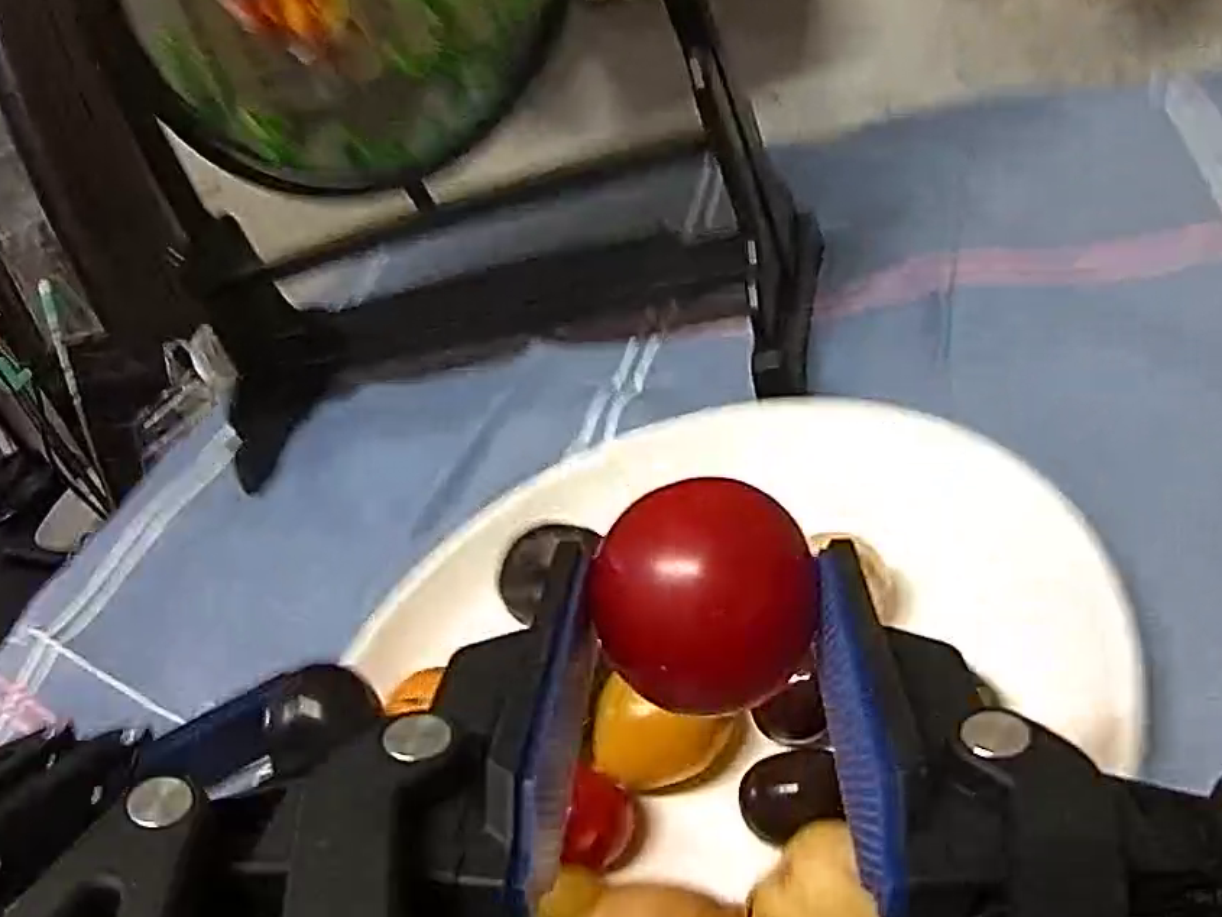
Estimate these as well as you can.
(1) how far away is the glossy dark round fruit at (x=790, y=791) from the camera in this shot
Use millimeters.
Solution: 200
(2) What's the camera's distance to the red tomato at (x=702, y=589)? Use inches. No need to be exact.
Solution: 4
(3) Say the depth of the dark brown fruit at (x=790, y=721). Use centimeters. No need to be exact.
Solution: 23
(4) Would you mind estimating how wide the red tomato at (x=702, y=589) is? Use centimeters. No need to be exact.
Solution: 3
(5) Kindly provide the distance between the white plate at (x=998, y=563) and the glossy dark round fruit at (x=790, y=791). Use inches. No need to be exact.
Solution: 4
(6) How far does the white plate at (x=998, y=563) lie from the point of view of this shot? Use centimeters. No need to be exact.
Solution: 25
